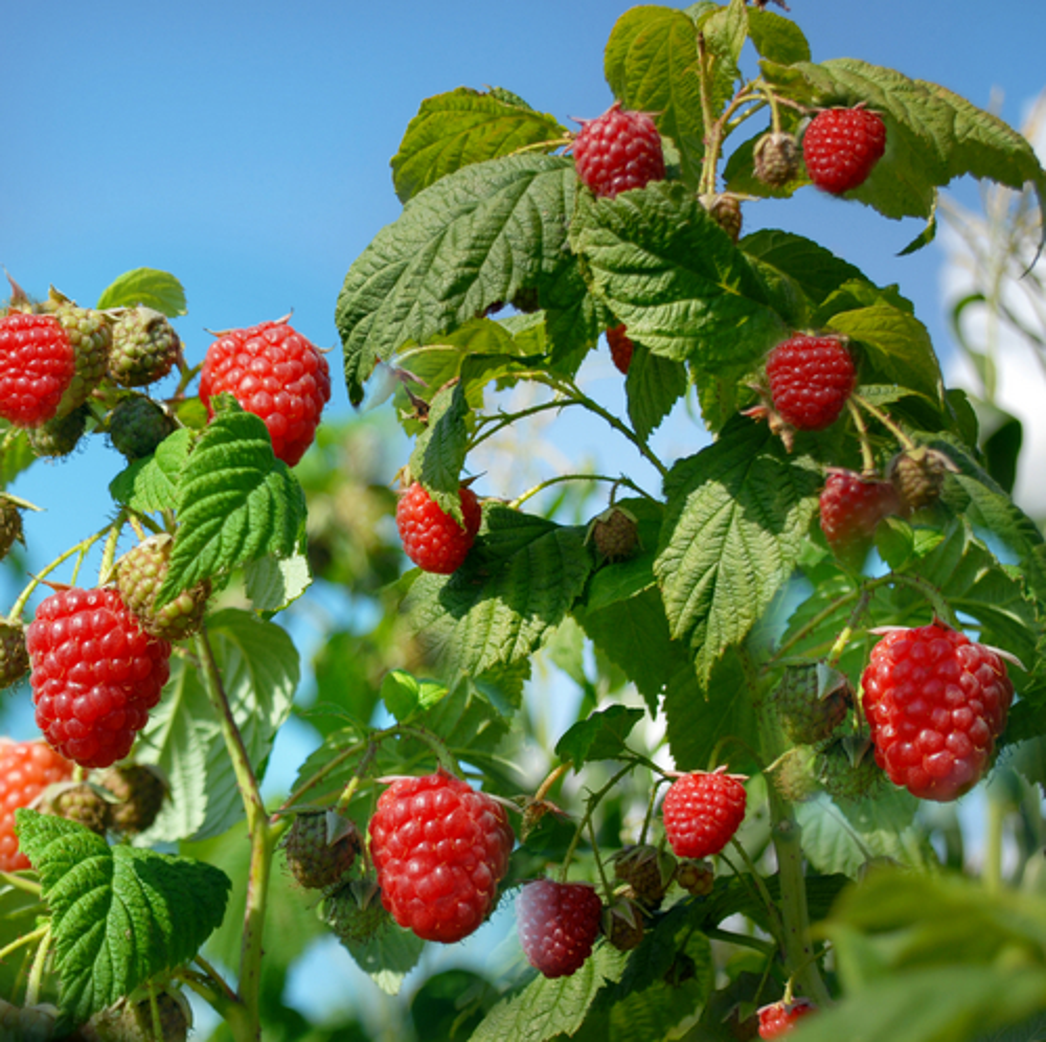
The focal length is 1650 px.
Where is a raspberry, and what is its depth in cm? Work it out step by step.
Pixel: (440, 854)
Edges: (429, 775), (448, 942)
Size in the image = √((448 − 429)² + (942 − 775)²) = 168 px
Actual size ≈ 2.6 cm
Distance = focal length × actual size ÷ size in the image = 1650 × 2.6 ÷ 168 = 25.5 cm
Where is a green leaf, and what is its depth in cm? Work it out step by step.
Pixel: (731, 536)
Edges: (699, 678), (766, 429)
Size in the image = √((766 − 699)² + (678 − 429)²) = 258 px
Actual size ≈ 4.3 cm
Distance = focal length × actual size ÷ size in the image = 1650 × 4.3 ÷ 258 = 27.5 cm
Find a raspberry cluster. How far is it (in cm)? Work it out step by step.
Pixel: (93, 674)
Edges: (82, 591), (103, 766)
Size in the image = √((103 − 82)² + (766 − 591)²) = 176 px
Actual size ≈ 2.6 cm
Distance = focal length × actual size ÷ size in the image = 1650 × 2.6 ÷ 176 = 24.4 cm
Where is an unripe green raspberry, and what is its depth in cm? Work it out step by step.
Pixel: (84, 350)
Edges: (78, 406), (84, 308)
Size in the image = √((84 − 78)² + (406 − 308)²) = 98 px
Actual size ≈ 1.6 cm
Distance = focal length × actual size ÷ size in the image = 1650 × 1.6 ÷ 98 = 26.9 cm
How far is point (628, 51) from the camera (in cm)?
31.8
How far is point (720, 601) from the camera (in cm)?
26.9
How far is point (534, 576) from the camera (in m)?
0.298
